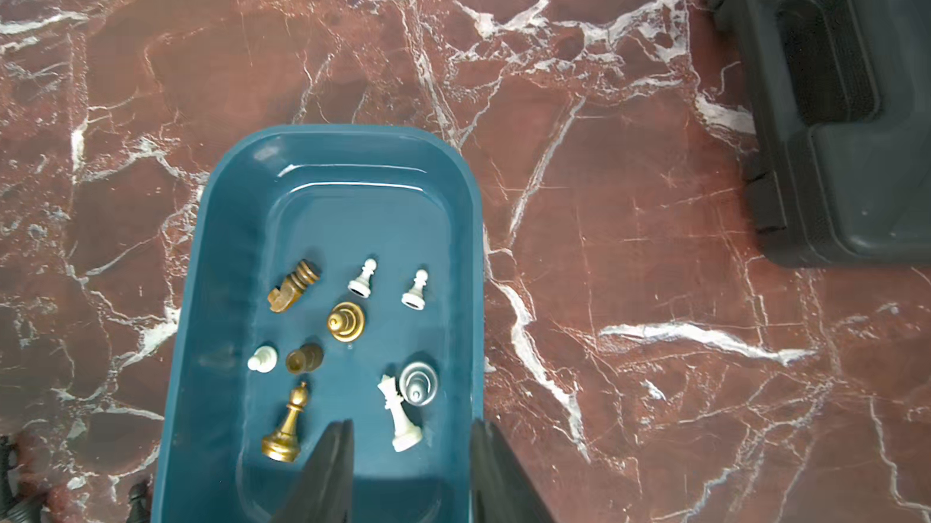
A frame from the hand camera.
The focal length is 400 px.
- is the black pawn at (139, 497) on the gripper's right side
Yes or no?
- No.
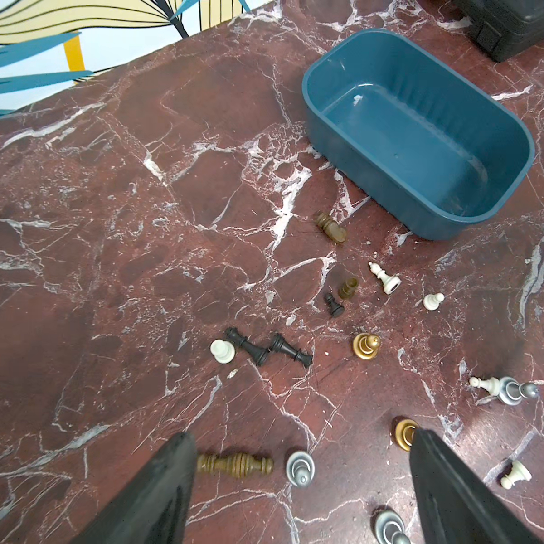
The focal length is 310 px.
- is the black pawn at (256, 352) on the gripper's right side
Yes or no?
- No.
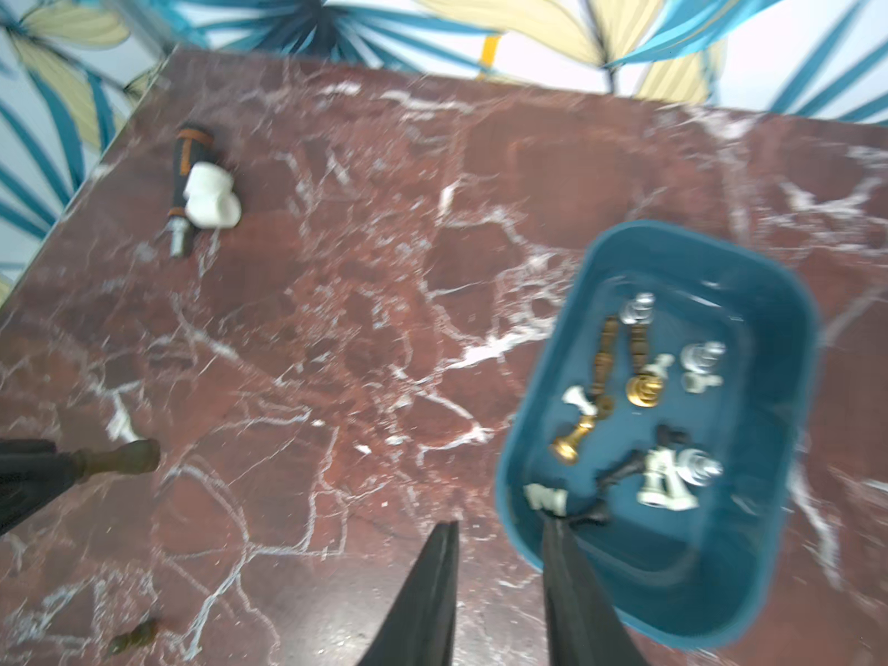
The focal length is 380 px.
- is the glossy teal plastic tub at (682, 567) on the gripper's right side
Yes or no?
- Yes.
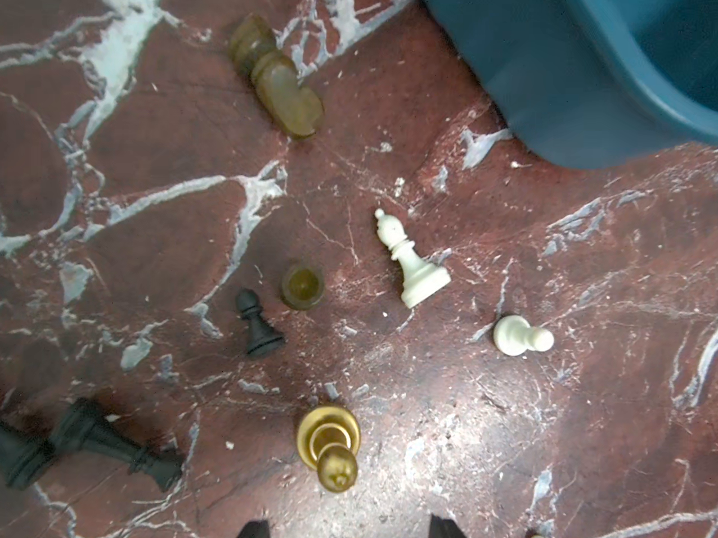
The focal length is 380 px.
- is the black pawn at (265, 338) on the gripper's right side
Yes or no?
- No.
